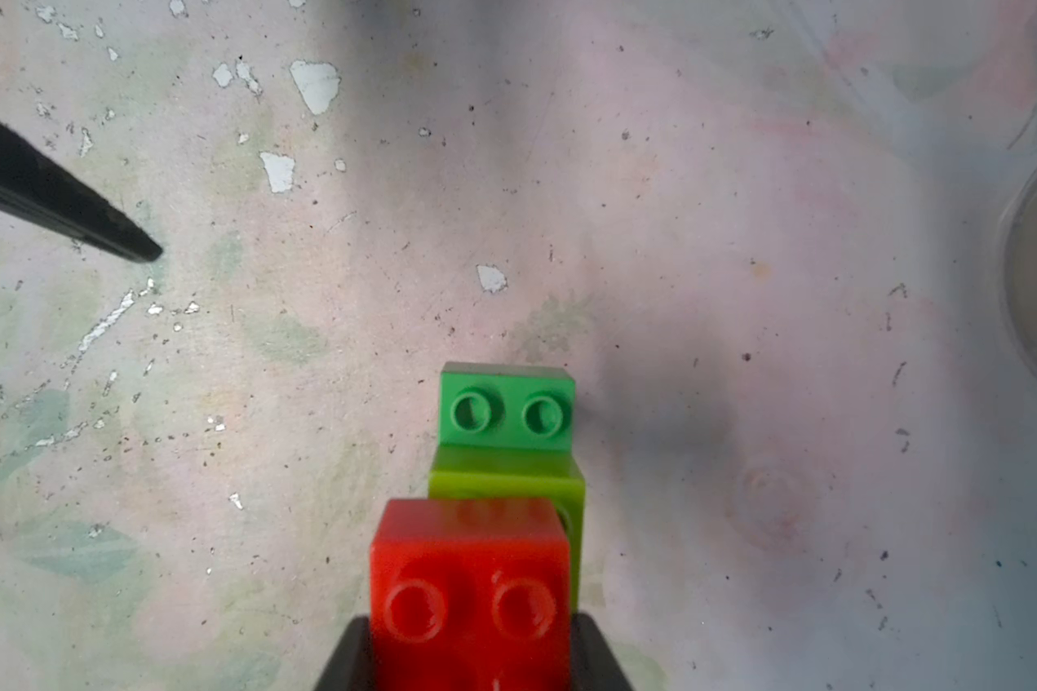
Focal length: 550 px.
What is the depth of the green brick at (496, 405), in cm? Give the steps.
Physical size: about 2.6 cm
Edges: (440, 402), (572, 411)
Size in the image = sqrt((572 - 440)^2 + (411 - 402)^2) = 132 px
Depth = focal length * physical size / size in the image = 550 * 2.6 / 132 = 10.8 cm
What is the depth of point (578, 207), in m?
0.22
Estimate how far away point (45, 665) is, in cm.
24.0
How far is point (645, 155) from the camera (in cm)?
22.3
